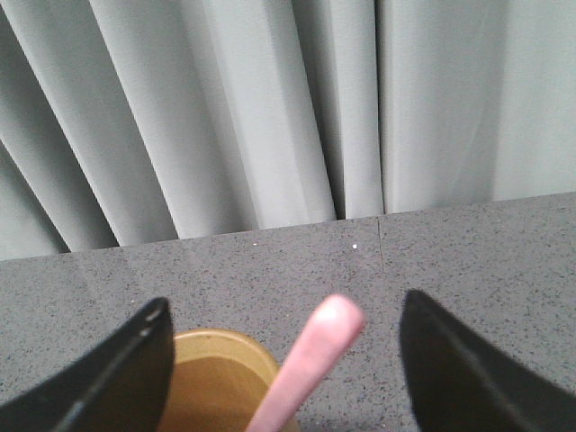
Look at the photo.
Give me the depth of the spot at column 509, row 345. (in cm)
Roughly 30.6 centimeters from the viewpoint.

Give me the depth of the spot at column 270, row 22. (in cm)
Roughly 38.2 centimeters from the viewpoint.

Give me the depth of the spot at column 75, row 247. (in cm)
Roughly 55.9 centimeters from the viewpoint.

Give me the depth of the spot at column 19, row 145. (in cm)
Roughly 48.9 centimeters from the viewpoint.

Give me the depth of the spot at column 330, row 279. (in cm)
Roughly 40.5 centimeters from the viewpoint.

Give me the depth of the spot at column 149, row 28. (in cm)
Roughly 41.6 centimeters from the viewpoint.

